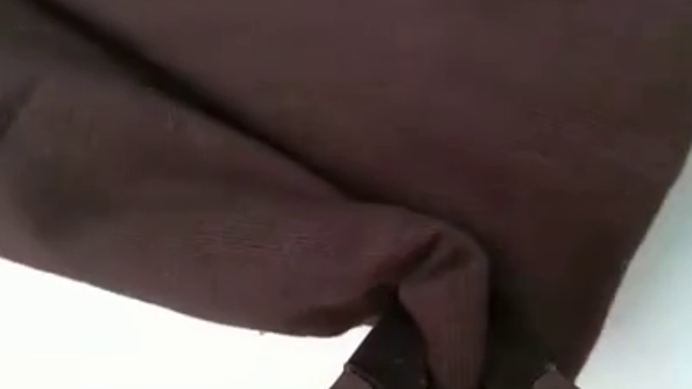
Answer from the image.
> Looking at this photo, what's the depth of the point at (656, 244)? In centimetres, please. Round it.
11 cm
> What's the camera's distance to the point at (233, 377)? In centimetres, please. Round it.
16 cm
> Tell me the distance from the camera to the point at (459, 384). In centimetres, please. Round it.
7 cm
